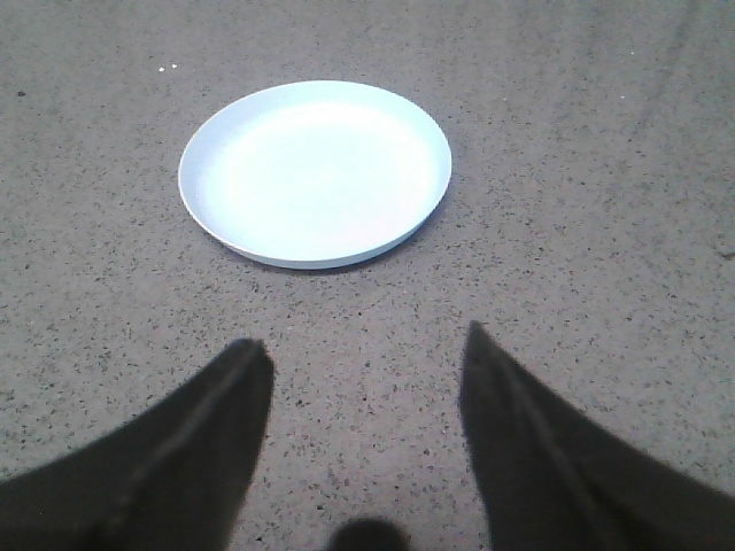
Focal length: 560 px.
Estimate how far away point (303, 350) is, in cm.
30.7
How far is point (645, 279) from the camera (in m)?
0.334
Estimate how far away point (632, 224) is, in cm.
36.2
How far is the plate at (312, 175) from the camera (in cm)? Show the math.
True span ≈ 17.9 cm
Edges: (179, 175), (449, 175)
Span in pixels = 449 − 179 = 270 px
Depth = focal length × true span / span in pixels = 560 × 17.9 / 270 = 37.1 cm
